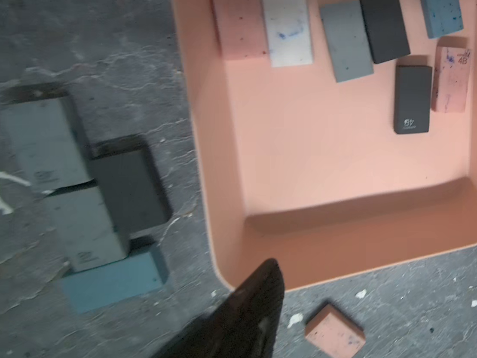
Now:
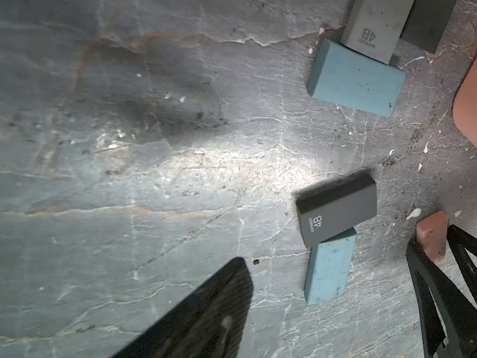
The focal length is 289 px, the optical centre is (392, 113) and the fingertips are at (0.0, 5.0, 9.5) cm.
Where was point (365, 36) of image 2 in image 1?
[83, 257]
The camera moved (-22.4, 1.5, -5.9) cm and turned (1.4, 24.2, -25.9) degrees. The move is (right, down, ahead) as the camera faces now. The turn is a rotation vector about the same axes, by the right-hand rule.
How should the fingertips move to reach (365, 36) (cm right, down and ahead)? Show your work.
Match in image 1: (83, 257)
Lens distortion: small
Corrected for the turn = (83, 257) rotated by (-1.4, -24.2, 25.9) degrees = (-585, 61)
Disparity in x = -585 - 365 = -950 px
Pixels from centre = -585 - 392 = -977 px
Depth = (focal length × move right - pixels from centre × move ahead) / disparity = (289 × (-22.4) - (-977) × (-5.9)) / (-950) = (-6473.6 - 5764.3) / (-950) = -12237.9 / (-950) = 12.9 cm
Right of the camera ≈ -1.2 cm
Down from the camera ≈ -3.2 cm
From the fingertips = (right, down, depth) - fingertips = (-1.2, -3.2, 12.9) - (0.0, 5.0, 9.5) = (-1.2, -8.2, 3.4) cm
Between the fingers? no
